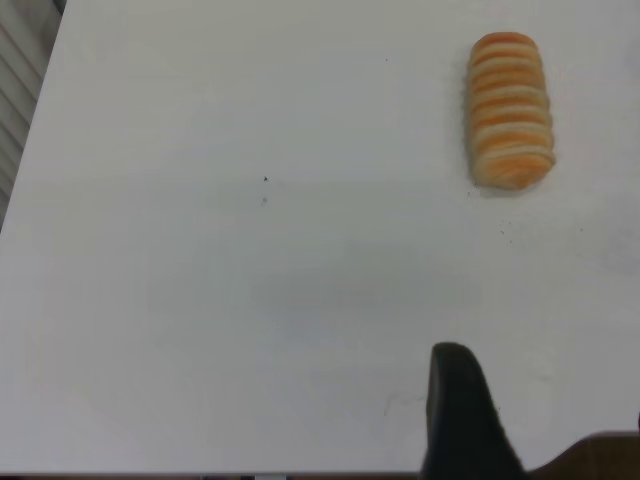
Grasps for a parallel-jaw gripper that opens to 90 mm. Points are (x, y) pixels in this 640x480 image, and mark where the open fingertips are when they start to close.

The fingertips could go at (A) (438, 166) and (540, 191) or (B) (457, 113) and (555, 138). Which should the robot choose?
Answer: B

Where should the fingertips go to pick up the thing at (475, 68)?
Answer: [[453, 116], [557, 118]]

